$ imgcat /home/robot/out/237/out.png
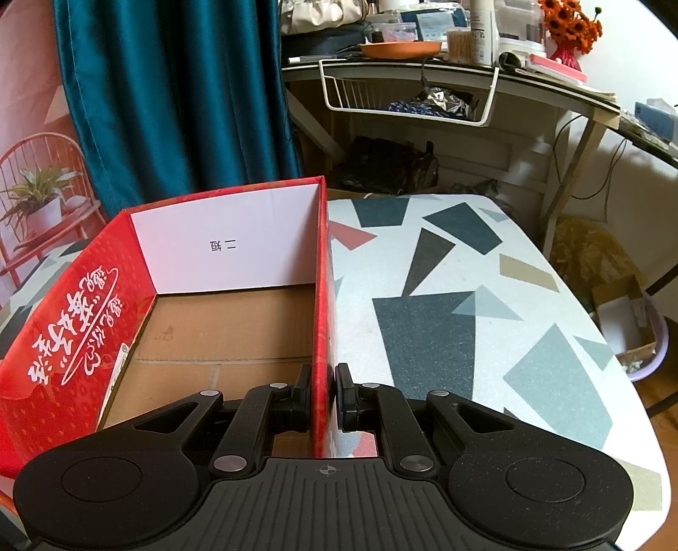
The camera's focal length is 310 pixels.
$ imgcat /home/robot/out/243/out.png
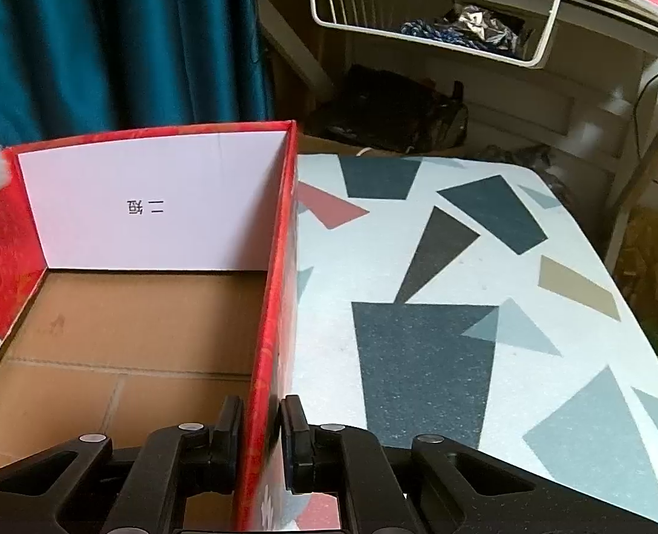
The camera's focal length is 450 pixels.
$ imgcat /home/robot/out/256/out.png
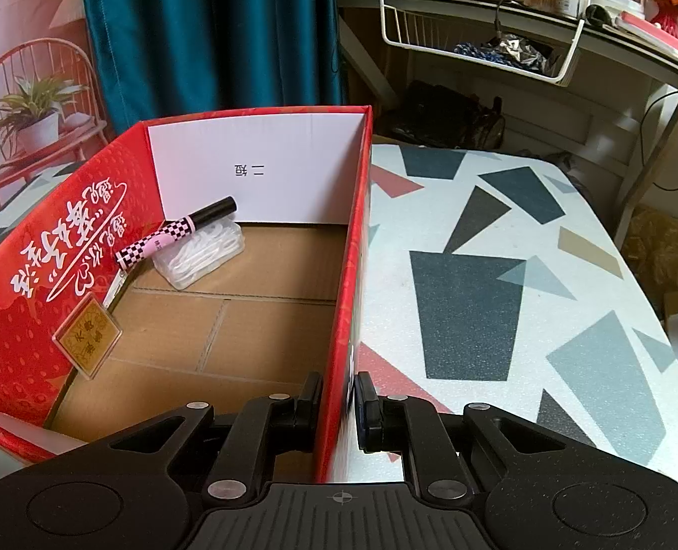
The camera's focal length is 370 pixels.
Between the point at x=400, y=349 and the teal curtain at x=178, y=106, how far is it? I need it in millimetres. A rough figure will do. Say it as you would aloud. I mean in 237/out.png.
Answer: Five hundred fifty-five millimetres.
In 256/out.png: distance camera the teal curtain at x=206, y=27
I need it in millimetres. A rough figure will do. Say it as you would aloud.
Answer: Four hundred seventy-eight millimetres.
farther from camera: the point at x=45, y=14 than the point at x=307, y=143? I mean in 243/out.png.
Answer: No.
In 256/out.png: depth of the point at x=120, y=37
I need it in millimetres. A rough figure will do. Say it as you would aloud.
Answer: Four hundred fifty-three millimetres.
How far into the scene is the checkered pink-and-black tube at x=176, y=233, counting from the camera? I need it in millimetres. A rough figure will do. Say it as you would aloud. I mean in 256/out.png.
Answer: Three hundred six millimetres.
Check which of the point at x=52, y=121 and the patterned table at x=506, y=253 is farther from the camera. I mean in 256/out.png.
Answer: The point at x=52, y=121.
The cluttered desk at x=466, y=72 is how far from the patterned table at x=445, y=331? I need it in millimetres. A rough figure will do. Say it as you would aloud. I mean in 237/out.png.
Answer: Four hundred sixty-nine millimetres.
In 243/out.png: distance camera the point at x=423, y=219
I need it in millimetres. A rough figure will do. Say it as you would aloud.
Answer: Four hundred fifty-four millimetres.
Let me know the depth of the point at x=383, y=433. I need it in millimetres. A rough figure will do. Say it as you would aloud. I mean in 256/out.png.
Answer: Ninety-two millimetres.
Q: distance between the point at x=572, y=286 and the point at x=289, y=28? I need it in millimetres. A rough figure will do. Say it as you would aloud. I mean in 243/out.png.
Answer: Seven hundred forty-two millimetres.
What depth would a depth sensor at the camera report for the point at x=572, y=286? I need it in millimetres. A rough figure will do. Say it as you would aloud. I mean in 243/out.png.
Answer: Three hundred eighty-two millimetres.
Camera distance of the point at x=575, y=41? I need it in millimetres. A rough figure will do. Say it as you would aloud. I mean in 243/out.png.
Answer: Nine hundred forty-three millimetres.
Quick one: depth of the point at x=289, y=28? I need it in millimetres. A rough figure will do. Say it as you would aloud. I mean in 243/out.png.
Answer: Eight hundred forty millimetres.
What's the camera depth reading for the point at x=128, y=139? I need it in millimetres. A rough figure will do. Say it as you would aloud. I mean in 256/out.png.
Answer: Two hundred ninety-four millimetres.
